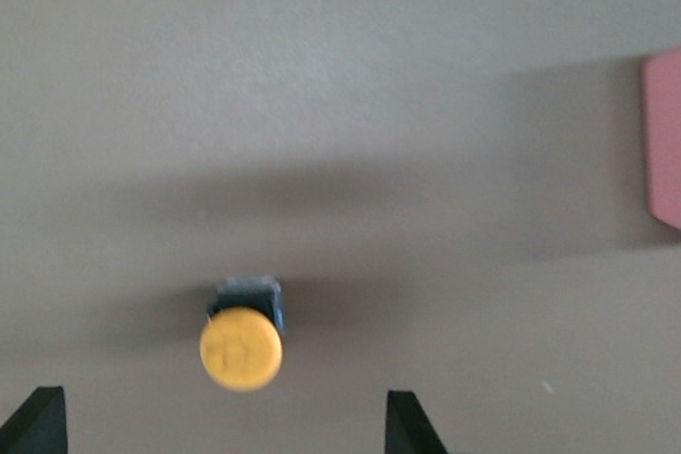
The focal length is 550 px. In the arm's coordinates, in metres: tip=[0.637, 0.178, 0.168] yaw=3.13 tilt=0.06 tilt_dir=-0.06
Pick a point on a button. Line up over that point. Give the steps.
Button: at (240, 348)
Going straight down, the gripper lands at: (264, 271)
Gap right in the picture: about -0.007 m
Gap up in the picture: about -0.019 m
Picture right, in the arm's axes = (cos(yaw), sin(yaw)) = (cos(3.13), sin(3.13)) = (-1.000, 0.012)
Picture up, in the arm's axes = (-sin(yaw), cos(yaw)) = (-0.012, -1.000)
Move = gap right * picture right + gap up * picture up = -0.007 * (-1.000, 0.012) + (-0.019) * (-0.012, -1.000) = (0.007, 0.019) m
Goal = tip + move = (0.637, 0.178) + (0.007, 0.019) = (0.644, 0.197) m
Length of the move = sqrt(0.007^2 + 0.019^2) = 0.02025 m
Lined up before the move (within 0.02 m)? 0.02025 >= 0.02, so no
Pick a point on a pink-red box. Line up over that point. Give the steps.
Pink-red box: at (680, 141)
Going straight down, the gripper lands at: (264, 271)
Gap right in the picture: about 0.221 m
Gap up in the picture: about 0.078 m
Picture right, in the arm's axes = (cos(yaw), sin(yaw)) = (cos(3.13), sin(3.13)) = (-1.000, 0.012)
Picture up, in the arm's axes = (-sin(yaw), cos(yaw)) = (-0.012, -1.000)
Move = gap right * picture right + gap up * picture up = 0.221 * (-1.000, 0.012) + 0.078 * (-0.012, -1.000) = (-0.222, -0.075) m
Goal = tip + move = (0.637, 0.178) + (-0.222, -0.075) = (0.415, 0.103) m
Length of the move = sqrt((-0.222)^2 + (-0.075)^2) = 0.234 m
Lined up before the move (within 0.02 m)? 0.234 >= 0.02, so no
